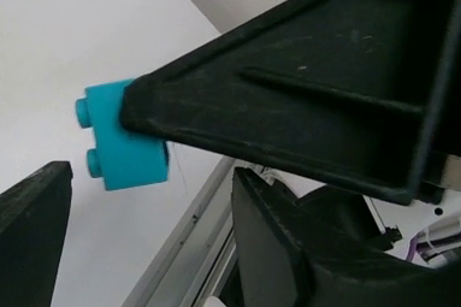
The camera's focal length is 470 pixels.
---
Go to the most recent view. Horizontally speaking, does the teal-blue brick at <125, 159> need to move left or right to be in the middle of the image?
Right
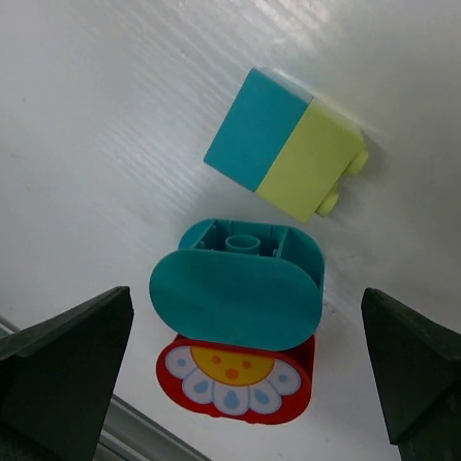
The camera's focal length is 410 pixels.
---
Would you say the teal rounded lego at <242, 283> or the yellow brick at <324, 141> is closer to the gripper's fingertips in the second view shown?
The teal rounded lego
